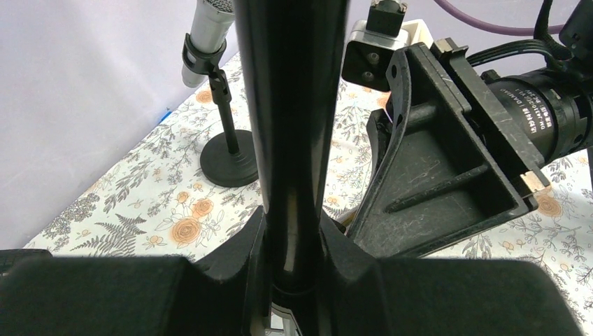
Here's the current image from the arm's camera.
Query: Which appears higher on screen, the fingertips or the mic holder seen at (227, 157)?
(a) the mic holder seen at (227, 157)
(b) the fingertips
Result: a
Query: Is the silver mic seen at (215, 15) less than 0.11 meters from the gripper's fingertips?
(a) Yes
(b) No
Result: b
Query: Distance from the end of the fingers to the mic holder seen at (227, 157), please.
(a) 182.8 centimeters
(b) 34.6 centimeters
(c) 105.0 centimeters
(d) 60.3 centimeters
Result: b
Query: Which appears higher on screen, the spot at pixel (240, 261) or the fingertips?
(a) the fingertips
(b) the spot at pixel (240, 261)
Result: a
